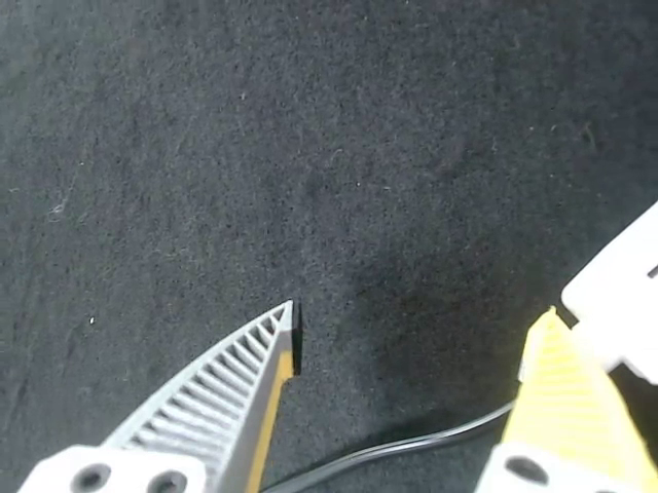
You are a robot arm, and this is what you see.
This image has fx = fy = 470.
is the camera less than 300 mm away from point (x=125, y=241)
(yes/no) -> yes
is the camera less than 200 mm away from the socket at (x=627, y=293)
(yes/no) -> yes
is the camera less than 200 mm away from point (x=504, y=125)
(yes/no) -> yes
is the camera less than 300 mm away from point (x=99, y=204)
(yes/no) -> yes
